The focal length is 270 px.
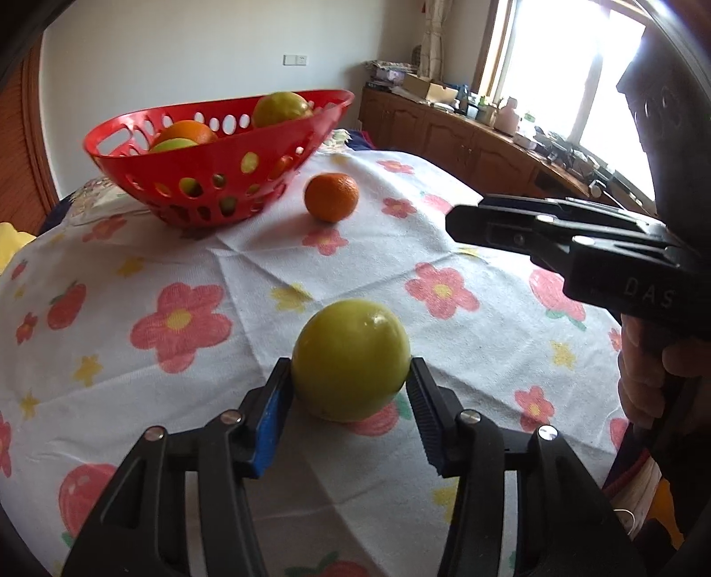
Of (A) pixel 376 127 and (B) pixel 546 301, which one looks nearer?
(B) pixel 546 301

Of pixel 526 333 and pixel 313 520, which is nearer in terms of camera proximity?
pixel 313 520

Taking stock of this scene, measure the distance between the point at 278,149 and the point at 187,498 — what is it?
19.4cm

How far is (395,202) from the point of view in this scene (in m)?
0.264

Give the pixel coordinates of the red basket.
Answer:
(213, 132)

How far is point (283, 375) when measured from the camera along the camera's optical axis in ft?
0.331

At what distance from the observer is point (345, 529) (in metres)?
0.083

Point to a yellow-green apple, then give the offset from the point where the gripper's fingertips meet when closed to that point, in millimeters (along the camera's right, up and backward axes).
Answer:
(350,360), offset (-1, 12, 37)

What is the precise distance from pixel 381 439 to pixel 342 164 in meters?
0.311

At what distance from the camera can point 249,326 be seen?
5.77 inches

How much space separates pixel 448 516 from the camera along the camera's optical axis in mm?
90

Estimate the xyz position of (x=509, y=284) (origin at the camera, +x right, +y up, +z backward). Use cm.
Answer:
(13.7, 0.9, -21.0)

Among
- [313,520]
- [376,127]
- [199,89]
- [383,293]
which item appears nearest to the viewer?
[313,520]

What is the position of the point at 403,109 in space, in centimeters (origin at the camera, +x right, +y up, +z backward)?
(33.4, 122.2, -147.8)

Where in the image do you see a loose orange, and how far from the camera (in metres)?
(332, 196), 0.202 metres

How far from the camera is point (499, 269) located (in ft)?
0.728

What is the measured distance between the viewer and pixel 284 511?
0.280ft

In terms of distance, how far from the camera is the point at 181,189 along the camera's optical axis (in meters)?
0.139

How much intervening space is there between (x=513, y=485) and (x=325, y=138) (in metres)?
0.263

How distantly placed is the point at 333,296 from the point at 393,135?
6.175 feet
